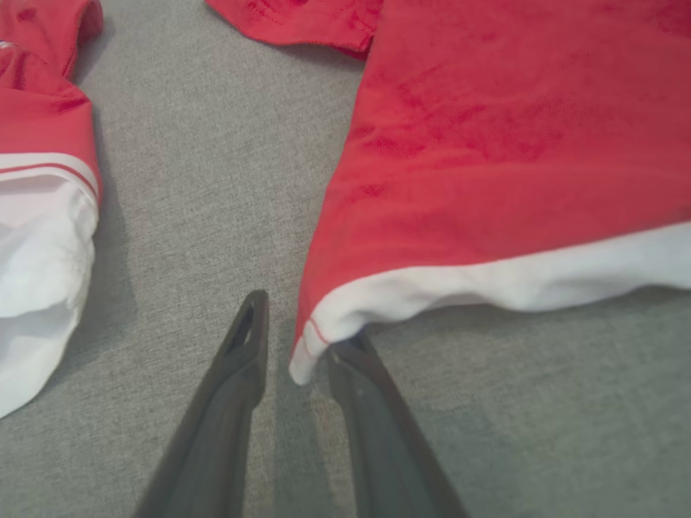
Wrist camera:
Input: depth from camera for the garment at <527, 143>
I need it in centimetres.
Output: 11.8 centimetres
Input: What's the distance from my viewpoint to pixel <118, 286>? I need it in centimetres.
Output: 13.2 centimetres
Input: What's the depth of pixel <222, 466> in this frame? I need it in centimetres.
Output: 5.6 centimetres
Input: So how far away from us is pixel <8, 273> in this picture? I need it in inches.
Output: 4.1 inches
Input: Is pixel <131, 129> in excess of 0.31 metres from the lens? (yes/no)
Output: No
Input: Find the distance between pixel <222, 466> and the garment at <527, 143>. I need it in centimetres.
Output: 12.2 centimetres
